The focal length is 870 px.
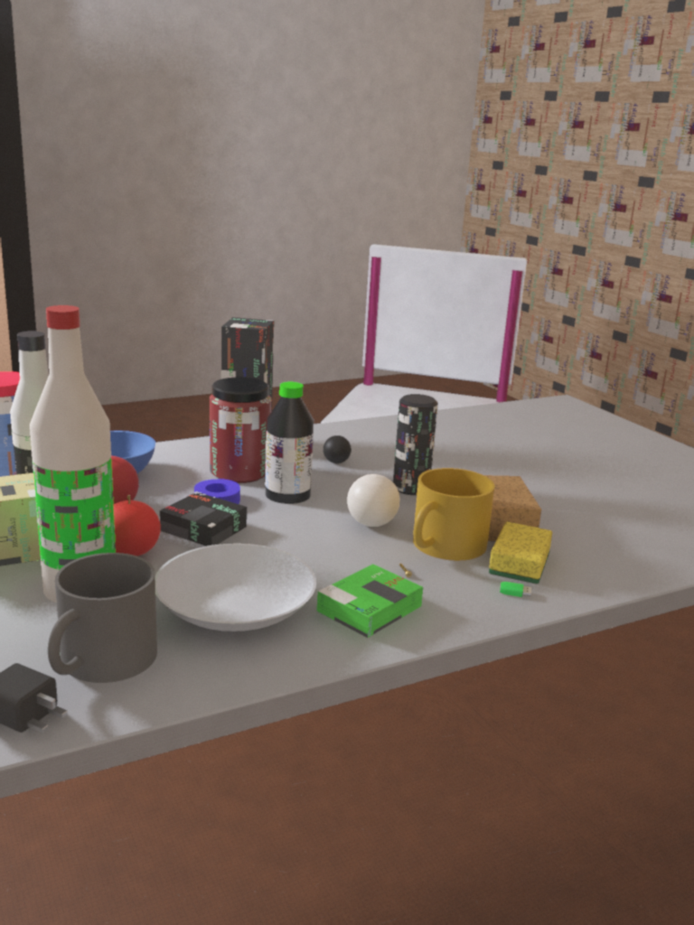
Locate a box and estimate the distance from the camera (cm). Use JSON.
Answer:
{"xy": [370, 600], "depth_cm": 89.7}

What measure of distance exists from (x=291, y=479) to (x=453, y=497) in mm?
244

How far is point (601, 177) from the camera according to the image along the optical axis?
3430 mm

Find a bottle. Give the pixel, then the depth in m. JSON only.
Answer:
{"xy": [289, 447], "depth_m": 1.139}

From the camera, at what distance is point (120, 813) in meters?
1.545

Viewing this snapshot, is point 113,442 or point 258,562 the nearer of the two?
point 258,562

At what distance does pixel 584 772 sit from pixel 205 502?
1050 mm

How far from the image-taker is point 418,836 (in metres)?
1.534

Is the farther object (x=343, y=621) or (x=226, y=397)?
(x=226, y=397)

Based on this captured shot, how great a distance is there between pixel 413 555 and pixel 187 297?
9.308 ft

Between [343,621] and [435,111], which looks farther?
[435,111]

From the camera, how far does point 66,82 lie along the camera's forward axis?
10.375 feet

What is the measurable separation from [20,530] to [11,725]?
0.991ft

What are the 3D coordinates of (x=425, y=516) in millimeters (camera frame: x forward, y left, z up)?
(1006, -90, -62)

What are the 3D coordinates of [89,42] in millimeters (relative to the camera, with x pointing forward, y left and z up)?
(3154, 928, 1518)

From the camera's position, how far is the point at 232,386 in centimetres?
120.1

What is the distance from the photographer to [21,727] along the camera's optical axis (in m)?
0.712

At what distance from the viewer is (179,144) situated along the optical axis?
343.5cm

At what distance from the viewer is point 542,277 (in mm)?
3794
